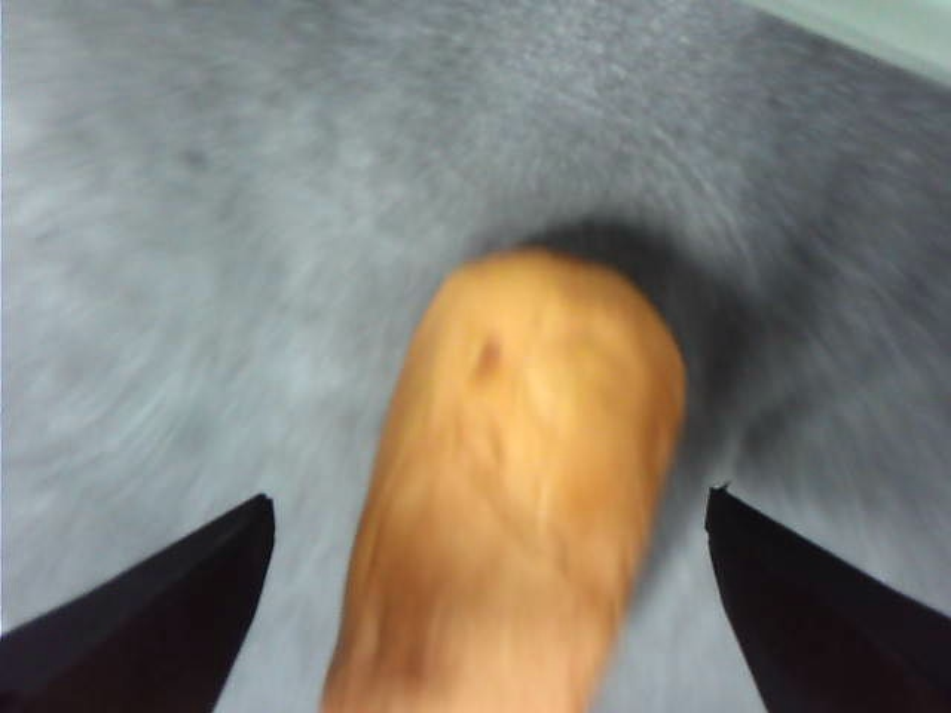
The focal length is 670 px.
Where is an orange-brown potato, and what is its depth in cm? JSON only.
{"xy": [532, 427], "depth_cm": 9.5}
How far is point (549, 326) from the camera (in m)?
0.099
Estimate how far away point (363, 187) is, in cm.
13.9
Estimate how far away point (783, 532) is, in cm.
10.2
